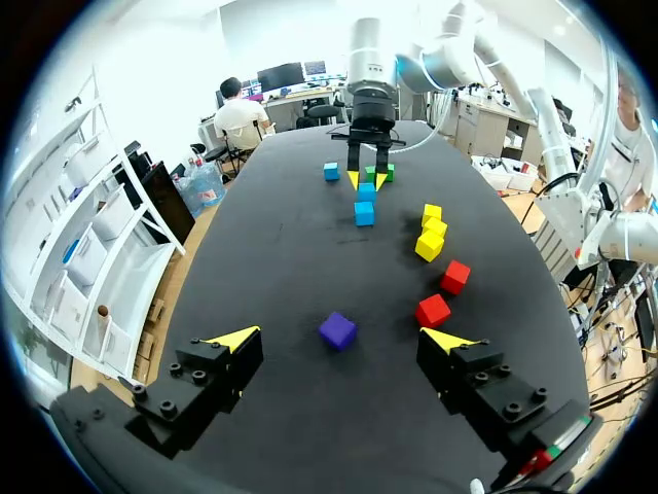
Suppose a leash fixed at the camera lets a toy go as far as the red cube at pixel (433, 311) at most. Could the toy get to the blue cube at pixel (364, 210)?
no

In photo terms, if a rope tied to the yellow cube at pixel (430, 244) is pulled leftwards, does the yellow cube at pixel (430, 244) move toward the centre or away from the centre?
toward the centre

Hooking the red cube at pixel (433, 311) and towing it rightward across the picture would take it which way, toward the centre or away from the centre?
away from the centre

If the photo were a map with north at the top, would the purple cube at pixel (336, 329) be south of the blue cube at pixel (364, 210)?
yes

